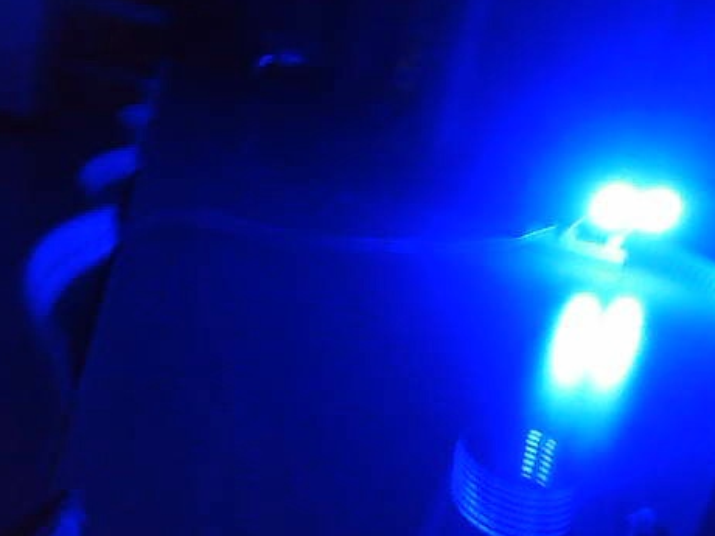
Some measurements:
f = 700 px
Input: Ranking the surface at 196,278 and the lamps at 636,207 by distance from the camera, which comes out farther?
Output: The more distant is the lamps at 636,207.
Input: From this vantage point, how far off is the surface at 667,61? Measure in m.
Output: That's 1.796 meters.
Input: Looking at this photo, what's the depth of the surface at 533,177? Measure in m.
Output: About 2.183 meters from the camera.
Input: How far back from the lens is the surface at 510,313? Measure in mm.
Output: 1225 millimeters, roughly.
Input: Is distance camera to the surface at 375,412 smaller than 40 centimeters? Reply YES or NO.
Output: NO
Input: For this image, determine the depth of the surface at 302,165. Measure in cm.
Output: Somewhere near 195.7 centimeters.
